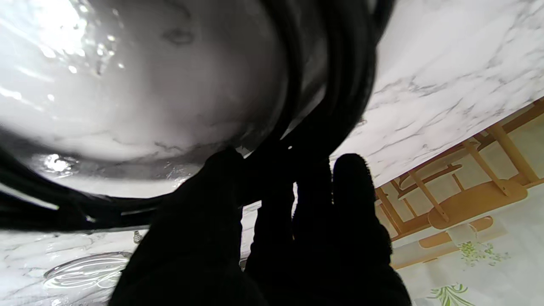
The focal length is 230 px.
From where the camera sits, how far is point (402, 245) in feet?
1.889

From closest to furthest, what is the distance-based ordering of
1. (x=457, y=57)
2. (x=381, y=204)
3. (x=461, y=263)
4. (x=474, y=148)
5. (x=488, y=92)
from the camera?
(x=457, y=57), (x=488, y=92), (x=461, y=263), (x=474, y=148), (x=381, y=204)

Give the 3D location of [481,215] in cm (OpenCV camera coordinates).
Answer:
(44.9, 11.1, 47.9)

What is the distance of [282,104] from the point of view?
99mm

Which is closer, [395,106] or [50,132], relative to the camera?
[50,132]

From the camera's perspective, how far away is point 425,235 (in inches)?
21.43

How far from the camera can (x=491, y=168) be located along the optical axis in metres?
0.492

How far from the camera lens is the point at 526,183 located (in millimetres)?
443

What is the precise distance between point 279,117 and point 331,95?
25 mm

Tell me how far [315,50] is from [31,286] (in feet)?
0.943

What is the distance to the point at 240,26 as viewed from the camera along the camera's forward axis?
0.068 metres

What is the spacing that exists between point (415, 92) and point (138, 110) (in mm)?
152

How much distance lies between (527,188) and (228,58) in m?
0.637

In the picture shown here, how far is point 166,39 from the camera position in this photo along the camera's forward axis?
6.3cm

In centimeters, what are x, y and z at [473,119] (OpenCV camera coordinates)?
(22.5, -4.7, 25.0)

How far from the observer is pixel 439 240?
1.713 ft

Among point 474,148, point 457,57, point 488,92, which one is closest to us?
point 457,57

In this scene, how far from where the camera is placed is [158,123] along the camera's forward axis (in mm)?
88

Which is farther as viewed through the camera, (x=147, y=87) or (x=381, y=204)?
(x=381, y=204)

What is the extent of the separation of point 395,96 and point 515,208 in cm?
52.7

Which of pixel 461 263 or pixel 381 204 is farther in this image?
pixel 381 204

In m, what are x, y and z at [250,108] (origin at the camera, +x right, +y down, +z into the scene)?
(-0.007, -0.023, 0.099)

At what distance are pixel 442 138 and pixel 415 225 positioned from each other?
37.9 centimetres
